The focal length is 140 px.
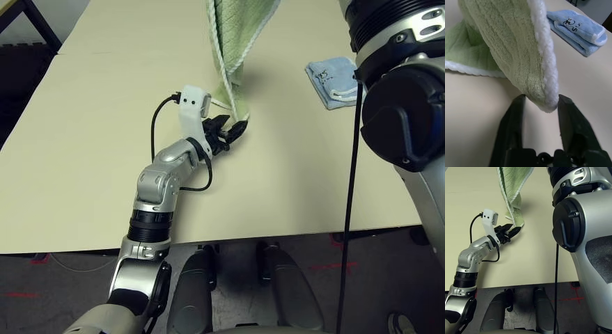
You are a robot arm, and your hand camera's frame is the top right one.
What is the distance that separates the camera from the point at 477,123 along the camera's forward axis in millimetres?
138

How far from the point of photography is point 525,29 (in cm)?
9.3

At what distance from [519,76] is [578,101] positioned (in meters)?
0.133

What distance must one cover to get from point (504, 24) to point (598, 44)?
303 millimetres

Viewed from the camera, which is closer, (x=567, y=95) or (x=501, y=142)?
(x=501, y=142)

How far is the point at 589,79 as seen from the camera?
27.3 cm

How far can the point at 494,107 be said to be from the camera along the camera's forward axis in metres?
0.156

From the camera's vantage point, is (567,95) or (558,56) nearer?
(567,95)

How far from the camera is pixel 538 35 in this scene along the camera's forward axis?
92 millimetres

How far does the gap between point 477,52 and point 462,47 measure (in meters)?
0.024

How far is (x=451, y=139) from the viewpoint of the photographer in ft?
0.398

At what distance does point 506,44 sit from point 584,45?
26.6 cm

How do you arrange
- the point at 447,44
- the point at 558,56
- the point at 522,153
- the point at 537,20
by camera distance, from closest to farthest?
the point at 522,153 < the point at 537,20 < the point at 447,44 < the point at 558,56

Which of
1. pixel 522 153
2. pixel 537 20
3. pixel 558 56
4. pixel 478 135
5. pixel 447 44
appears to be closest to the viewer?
pixel 522 153

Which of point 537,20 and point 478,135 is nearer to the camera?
point 537,20

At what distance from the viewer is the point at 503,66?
0.460ft

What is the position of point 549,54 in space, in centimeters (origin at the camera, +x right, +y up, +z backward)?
(1.4, 1.9, -8.9)

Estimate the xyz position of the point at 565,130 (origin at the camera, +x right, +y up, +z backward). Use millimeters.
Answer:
(24, -31, -89)

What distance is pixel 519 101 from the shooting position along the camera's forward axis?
0.101 metres

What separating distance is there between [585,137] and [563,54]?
0.255 meters

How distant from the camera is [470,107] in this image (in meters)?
0.146

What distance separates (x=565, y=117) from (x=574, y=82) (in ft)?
0.553

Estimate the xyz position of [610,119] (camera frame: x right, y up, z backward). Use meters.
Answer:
(0.131, -0.057, -0.217)
